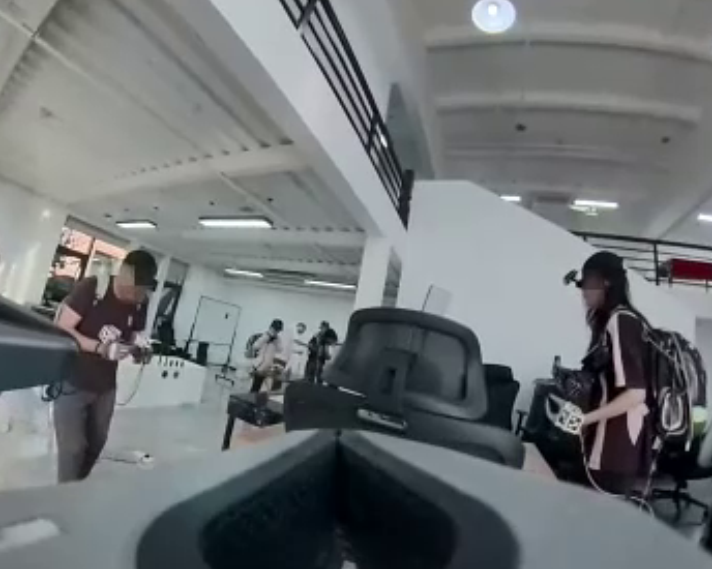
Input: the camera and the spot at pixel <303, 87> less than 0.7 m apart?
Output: no
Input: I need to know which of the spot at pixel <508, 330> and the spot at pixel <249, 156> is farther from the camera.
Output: spot at pixel <508, 330>
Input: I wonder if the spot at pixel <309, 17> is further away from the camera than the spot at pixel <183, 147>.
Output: no
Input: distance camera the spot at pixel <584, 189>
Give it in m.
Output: 6.87
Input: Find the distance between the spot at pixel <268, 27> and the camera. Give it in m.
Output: 1.20
